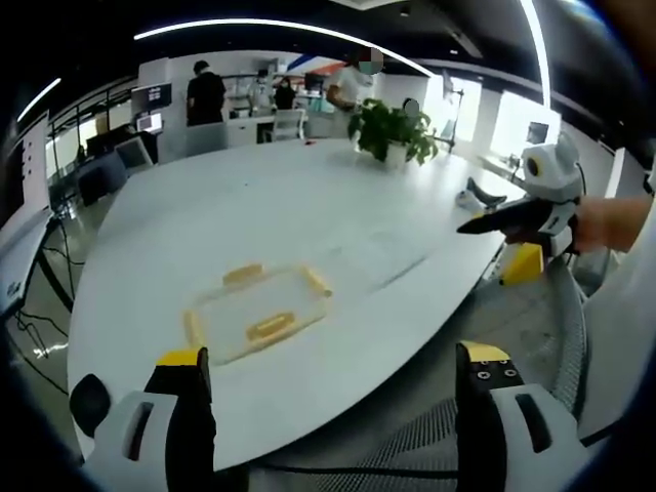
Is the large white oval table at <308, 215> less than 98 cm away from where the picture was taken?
Yes
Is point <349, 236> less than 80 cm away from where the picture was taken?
Yes
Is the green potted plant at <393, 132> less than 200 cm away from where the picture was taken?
Yes
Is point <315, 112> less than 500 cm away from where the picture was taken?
Yes
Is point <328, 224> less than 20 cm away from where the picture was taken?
No
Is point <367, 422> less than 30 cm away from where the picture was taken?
Yes
